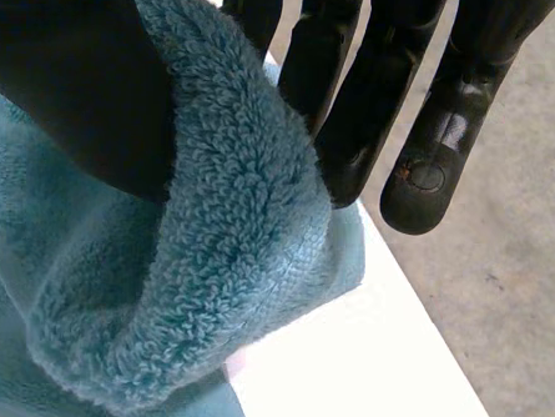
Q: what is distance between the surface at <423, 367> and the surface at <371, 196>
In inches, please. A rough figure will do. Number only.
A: 10
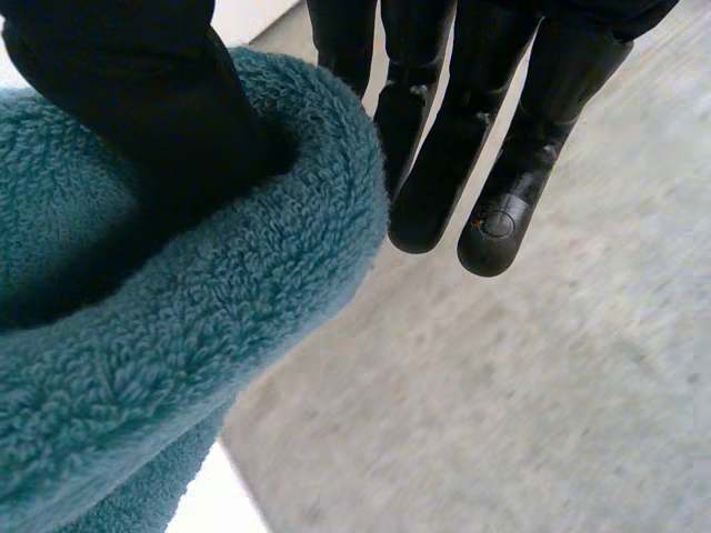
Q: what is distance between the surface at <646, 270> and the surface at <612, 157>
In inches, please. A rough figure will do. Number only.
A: 7
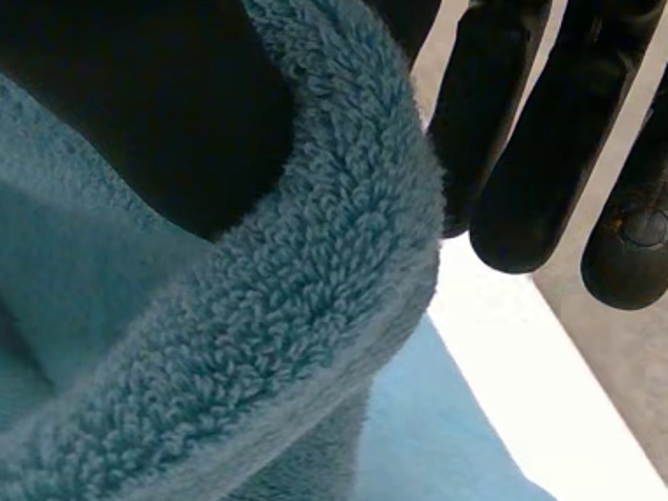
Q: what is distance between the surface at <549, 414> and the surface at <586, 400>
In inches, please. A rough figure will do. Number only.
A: 3
